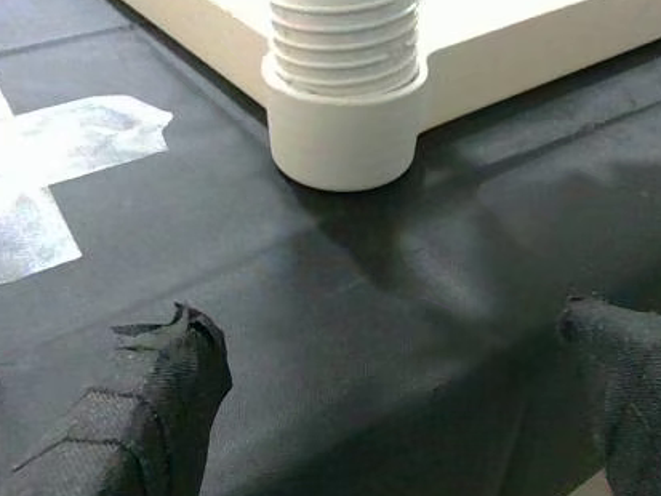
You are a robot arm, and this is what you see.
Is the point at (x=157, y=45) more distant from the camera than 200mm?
yes
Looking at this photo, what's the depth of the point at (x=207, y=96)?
277mm
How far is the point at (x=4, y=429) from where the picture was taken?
147mm
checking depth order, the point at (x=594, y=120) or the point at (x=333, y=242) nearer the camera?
the point at (x=333, y=242)
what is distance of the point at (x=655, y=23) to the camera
300mm
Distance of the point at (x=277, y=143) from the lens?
226mm
